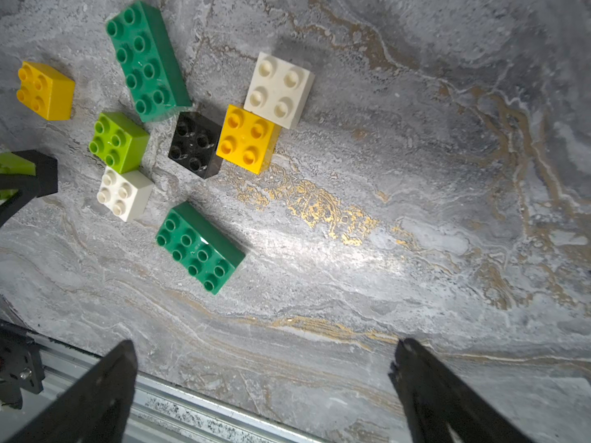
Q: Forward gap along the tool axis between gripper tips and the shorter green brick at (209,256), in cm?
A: 9.8 centimetres
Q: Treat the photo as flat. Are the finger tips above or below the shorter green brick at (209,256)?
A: below
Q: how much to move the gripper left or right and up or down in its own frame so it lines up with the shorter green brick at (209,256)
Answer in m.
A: left 0.045 metres / down 0.036 metres
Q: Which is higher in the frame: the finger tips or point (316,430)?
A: the finger tips
